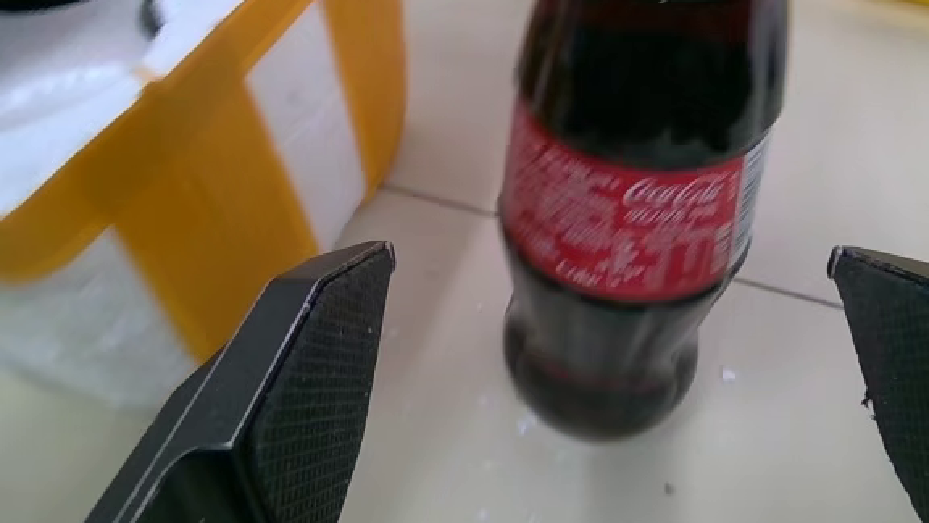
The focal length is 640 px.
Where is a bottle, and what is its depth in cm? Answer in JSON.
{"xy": [636, 158], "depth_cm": 11.1}
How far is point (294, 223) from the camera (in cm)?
18.9
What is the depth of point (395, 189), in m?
0.26
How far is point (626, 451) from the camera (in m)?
0.19
